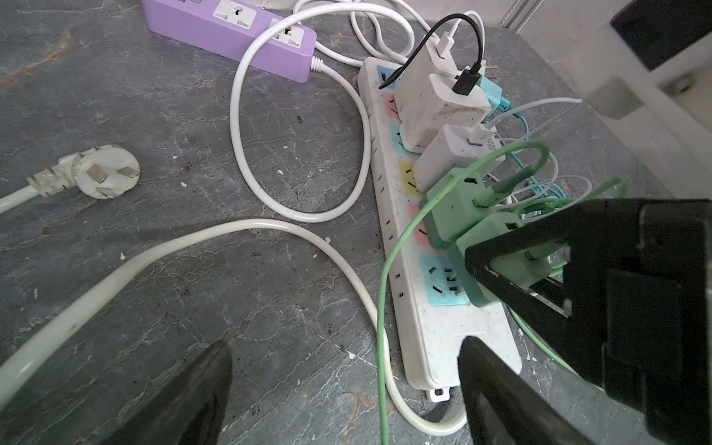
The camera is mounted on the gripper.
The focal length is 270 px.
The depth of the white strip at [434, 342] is 18 cm.
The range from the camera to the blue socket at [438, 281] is 20 cm.
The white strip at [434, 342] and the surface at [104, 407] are 18 cm apart.
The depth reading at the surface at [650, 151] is 54 cm.
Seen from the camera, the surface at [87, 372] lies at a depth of 14 cm.
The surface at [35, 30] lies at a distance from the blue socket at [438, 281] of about 37 cm.
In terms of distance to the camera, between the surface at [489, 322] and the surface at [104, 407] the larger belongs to the surface at [489, 322].
